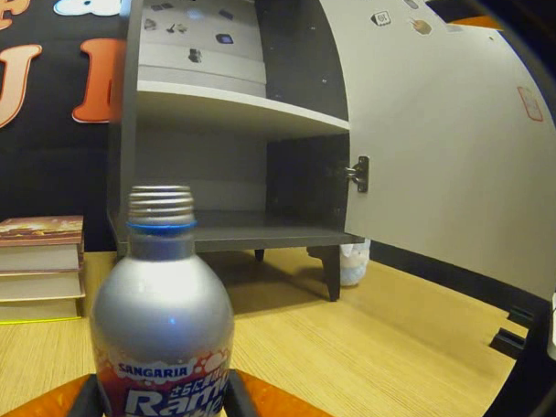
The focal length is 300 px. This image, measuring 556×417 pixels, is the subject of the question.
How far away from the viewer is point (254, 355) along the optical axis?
0.293 meters

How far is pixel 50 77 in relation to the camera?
0.516 meters

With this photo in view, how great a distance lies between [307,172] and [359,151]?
135mm

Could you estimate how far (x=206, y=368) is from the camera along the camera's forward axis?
0.300 feet

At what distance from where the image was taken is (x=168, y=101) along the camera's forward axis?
0.323 metres

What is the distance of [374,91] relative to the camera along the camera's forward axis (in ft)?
1.375

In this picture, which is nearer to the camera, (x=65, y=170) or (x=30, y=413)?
(x=30, y=413)

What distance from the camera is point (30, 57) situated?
0.475 m

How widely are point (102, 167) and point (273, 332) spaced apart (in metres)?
0.578

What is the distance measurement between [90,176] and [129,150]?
430 mm

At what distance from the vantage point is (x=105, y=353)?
8.0cm

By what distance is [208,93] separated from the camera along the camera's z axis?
1.033ft

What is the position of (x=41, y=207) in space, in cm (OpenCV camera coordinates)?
(-55.7, -2.2, 53.4)

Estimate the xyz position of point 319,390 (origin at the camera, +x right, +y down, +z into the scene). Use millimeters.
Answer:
(62, 196, 244)

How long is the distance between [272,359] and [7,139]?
774mm

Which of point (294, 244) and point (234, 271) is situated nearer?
point (294, 244)

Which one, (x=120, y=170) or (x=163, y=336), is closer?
(x=163, y=336)

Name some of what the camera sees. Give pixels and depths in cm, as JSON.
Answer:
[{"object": "bottle", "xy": [161, 343], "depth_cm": 8.1}]
